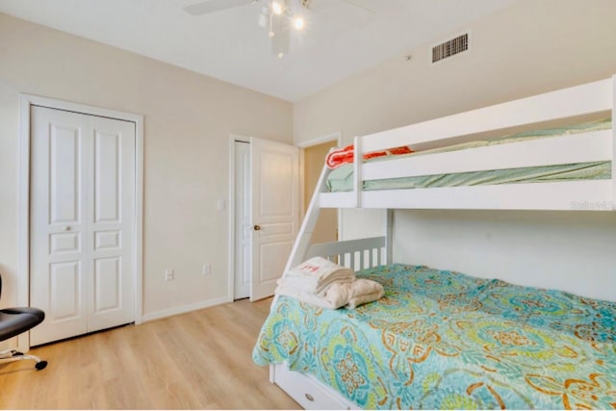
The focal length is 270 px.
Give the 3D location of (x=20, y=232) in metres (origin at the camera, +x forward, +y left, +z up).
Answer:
(2.07, 2.21, -0.21)

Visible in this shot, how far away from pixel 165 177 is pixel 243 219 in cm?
101

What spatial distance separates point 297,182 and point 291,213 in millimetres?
446

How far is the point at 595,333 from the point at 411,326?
802mm

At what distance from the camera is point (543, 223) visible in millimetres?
1813

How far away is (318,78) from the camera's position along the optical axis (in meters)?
3.10

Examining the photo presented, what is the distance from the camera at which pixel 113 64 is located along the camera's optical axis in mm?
2490

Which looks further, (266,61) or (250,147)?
(250,147)

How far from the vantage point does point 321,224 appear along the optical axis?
4555 mm

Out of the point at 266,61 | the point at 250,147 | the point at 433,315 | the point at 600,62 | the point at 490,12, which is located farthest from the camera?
the point at 250,147

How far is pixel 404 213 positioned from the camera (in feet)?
8.45

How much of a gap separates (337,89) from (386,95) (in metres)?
0.72

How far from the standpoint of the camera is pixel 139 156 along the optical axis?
8.61 ft

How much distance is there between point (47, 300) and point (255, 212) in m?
1.97

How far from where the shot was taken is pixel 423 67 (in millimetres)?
2422

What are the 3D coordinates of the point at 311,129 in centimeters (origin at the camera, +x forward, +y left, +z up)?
(357, -4, 101)

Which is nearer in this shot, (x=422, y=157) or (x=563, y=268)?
(x=422, y=157)

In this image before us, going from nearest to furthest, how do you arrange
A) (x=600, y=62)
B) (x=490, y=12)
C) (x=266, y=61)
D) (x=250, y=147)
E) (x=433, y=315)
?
(x=433, y=315)
(x=600, y=62)
(x=490, y=12)
(x=266, y=61)
(x=250, y=147)

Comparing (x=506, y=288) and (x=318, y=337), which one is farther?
(x=506, y=288)

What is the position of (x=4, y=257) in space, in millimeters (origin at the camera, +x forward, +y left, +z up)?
(2020, 2281, -390)

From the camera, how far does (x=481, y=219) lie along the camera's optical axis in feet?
6.86

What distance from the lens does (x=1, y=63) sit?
203 centimetres

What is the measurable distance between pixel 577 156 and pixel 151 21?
279cm
